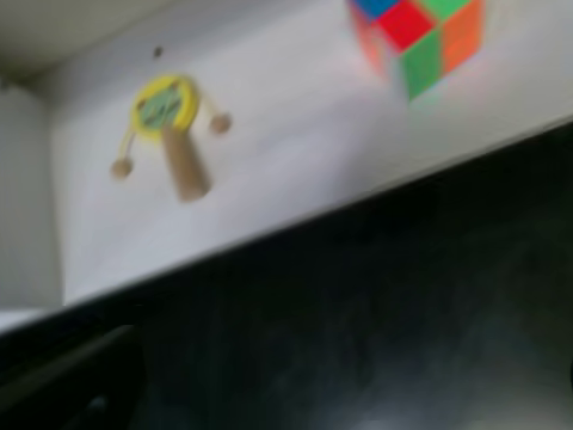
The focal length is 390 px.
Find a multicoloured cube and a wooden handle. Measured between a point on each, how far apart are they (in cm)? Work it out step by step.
Multicoloured cube: at (419, 35), depth ≈ 22.8 cm
Wooden handle: at (188, 174), depth ≈ 29.3 cm
Difference in the image plane ≈ 17.7 cm
Depth difference = 29.3 - 22.8 = 6.5 cm
Distance = sqrt(difference in the image plane^2 + depth difference^2) = sqrt(17.7^2 + 6.5^2) = 18.9 cm
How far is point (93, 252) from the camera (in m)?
0.303
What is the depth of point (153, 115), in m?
0.321
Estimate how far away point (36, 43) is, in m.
0.344
